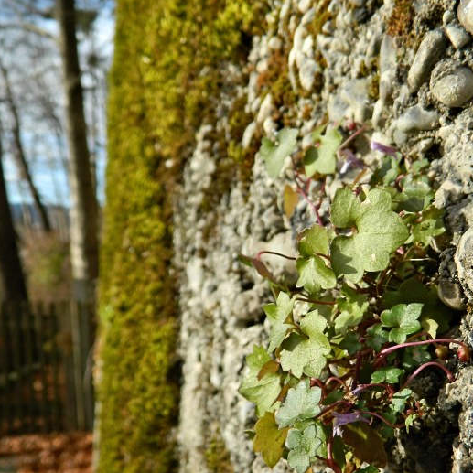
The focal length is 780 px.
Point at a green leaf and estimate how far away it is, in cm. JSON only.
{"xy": [370, 238], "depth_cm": 29.1}
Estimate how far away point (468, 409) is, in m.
0.289
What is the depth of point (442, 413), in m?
0.303
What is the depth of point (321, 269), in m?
0.304
